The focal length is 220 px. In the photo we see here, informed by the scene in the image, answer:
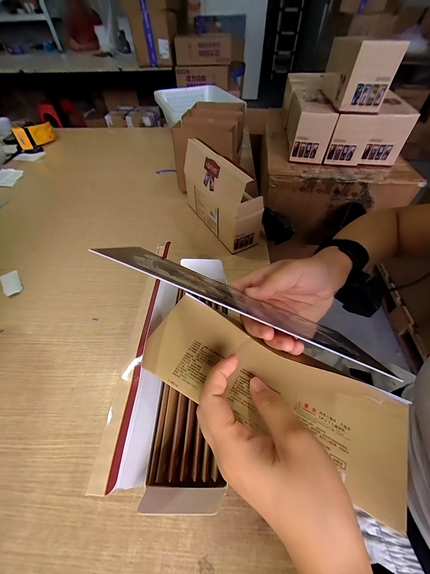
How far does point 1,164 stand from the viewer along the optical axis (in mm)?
747

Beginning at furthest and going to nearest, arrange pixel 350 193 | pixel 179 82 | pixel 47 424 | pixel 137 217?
pixel 179 82, pixel 137 217, pixel 350 193, pixel 47 424

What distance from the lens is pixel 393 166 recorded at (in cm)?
46.3

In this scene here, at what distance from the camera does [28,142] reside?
808mm

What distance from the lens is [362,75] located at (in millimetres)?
361

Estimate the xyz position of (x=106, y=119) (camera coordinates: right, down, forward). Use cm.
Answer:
(-102.8, -159.1, 207.4)

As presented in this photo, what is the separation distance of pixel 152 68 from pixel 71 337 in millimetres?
2466

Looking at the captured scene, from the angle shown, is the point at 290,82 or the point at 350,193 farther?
the point at 290,82

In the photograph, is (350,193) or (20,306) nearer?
(20,306)

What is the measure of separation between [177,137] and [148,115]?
6.671 feet

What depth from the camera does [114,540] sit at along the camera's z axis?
22.0cm

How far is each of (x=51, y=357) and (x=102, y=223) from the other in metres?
0.341

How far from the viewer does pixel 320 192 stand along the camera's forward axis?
1.503ft

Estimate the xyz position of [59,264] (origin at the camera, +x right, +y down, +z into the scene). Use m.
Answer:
(-0.329, -0.047, 0.461)

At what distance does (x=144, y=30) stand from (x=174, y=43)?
0.796 ft

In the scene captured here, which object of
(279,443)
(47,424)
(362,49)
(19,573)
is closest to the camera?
(279,443)

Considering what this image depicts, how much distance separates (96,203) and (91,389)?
1.591ft

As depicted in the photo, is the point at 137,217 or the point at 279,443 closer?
the point at 279,443

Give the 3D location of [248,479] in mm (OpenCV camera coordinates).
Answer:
(20, 111, 126)

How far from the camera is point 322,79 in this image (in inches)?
24.75

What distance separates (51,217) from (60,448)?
547 mm

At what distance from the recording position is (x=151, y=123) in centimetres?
206.1

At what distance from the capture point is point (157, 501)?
0.535 feet
